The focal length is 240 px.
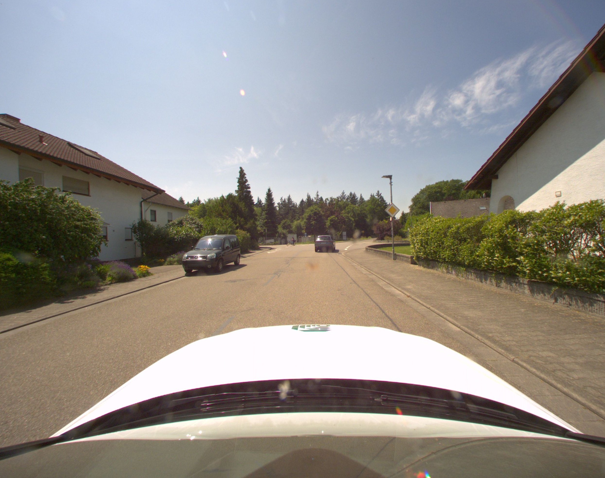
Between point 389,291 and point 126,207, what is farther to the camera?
point 126,207

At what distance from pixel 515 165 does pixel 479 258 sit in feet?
20.8

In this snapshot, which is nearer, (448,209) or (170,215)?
(170,215)

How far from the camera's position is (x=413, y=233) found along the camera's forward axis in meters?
10.0

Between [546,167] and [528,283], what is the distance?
629 centimetres

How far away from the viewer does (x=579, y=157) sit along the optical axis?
727 cm

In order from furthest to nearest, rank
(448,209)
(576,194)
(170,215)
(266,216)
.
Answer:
(266,216) → (448,209) → (170,215) → (576,194)

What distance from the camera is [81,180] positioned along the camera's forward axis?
13633 mm

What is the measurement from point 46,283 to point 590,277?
38.7 ft

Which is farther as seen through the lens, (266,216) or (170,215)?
(266,216)

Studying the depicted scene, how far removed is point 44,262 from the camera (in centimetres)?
657

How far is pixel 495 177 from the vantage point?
10.5 meters

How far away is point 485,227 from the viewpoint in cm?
601

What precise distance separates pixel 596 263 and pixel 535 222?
1.21 meters

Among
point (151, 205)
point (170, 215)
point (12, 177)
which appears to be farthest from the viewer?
point (170, 215)

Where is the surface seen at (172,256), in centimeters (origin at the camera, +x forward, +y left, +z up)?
(1561, 847, -112)

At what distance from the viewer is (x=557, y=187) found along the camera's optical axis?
801 cm

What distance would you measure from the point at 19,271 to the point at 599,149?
16058 millimetres

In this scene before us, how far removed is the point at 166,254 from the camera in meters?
17.3

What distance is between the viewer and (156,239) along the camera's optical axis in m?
16.2

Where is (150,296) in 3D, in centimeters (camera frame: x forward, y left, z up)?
(676, 427, -159)

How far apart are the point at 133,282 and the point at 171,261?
6.18 m

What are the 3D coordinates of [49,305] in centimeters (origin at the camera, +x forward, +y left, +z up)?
(612, 637, -164)
